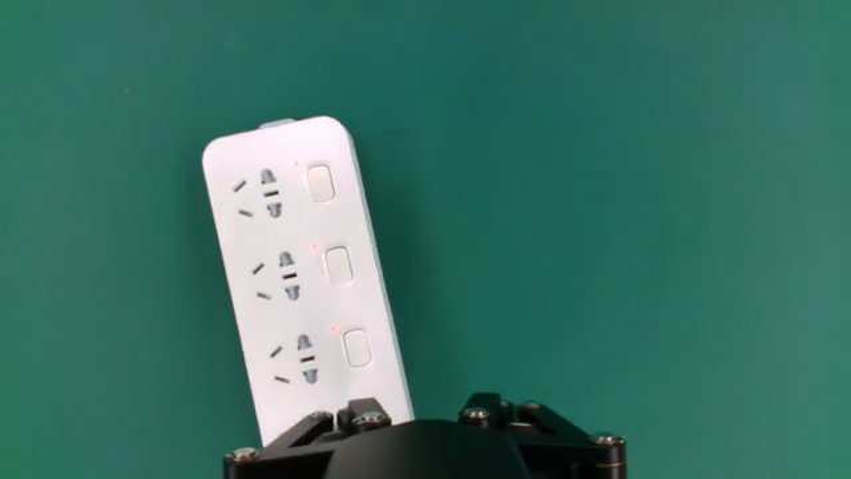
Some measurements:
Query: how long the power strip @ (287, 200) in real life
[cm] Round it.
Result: 14 cm
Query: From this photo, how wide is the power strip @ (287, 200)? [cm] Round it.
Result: 7 cm
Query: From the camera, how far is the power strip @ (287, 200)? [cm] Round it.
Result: 30 cm
